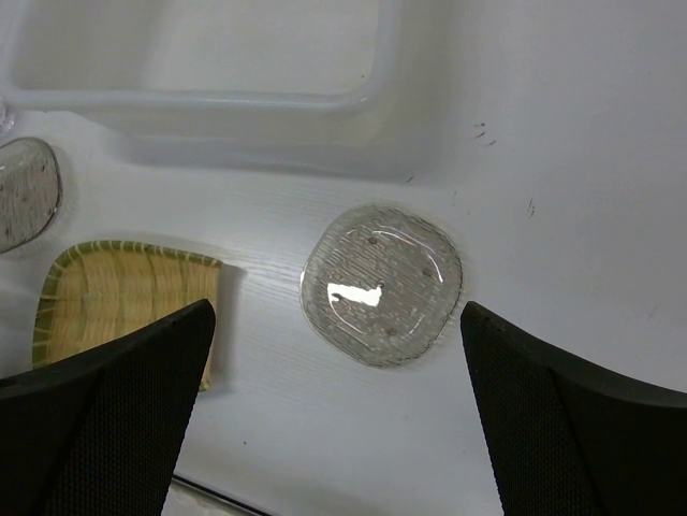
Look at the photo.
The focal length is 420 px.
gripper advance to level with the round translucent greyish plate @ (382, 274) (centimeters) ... 16.8
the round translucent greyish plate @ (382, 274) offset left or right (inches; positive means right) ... 1.3
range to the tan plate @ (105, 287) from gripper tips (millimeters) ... 414
